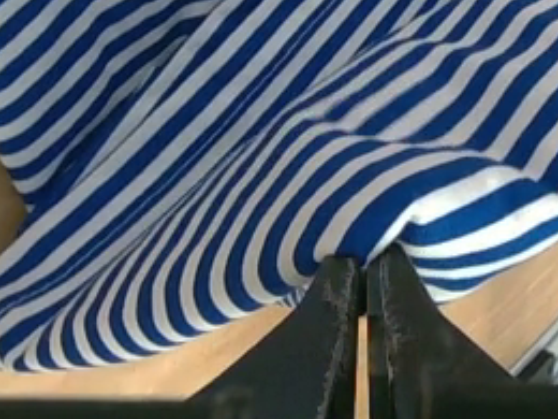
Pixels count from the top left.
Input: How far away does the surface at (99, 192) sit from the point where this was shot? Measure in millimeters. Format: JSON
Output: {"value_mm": 224}
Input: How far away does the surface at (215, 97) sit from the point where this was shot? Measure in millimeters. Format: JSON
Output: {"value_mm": 225}
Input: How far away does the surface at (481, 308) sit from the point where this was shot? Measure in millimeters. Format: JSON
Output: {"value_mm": 526}
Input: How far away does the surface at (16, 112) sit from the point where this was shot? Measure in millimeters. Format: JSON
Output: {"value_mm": 219}
